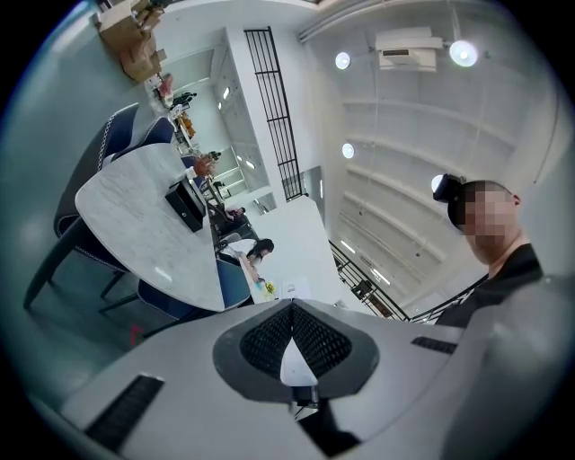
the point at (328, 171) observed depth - 5301 millimetres.
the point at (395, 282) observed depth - 5565 millimetres.
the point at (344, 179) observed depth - 5868 millimetres.
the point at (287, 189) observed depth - 5225 millimetres.
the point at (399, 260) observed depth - 5092 millimetres.
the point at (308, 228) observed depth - 4363 millimetres.
